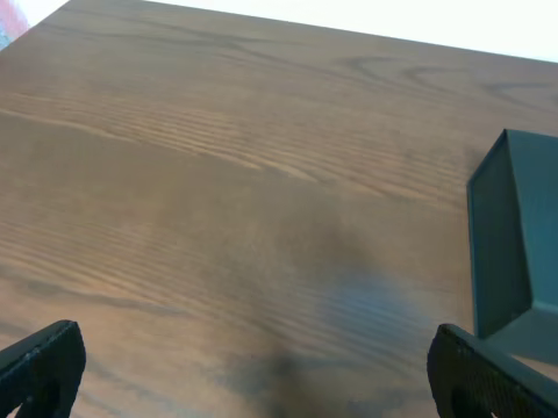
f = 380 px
Q1. In terms of distance from the camera, does the spot at (309, 368) exceed the spot at (144, 49)? Answer yes or no.
A1. no

Q2. Tell me whether the spot at (452, 131) is closer to the camera than the spot at (88, 218). Answer yes or no.
A2. no

Q3. What distance separates the spot at (486, 276) from the camera?
A3. around 33.1 cm

Q4. Tell me the distance between the camera and the spot at (70, 276).
A4. around 33.0 cm

Q5. Check whether the distance from the camera to the spot at (18, 19) exceeds 190 cm. Answer yes or no.
A5. no

Q6. what is distance between the spot at (18, 19) and the spot at (144, 49)
A6. around 48.1 cm

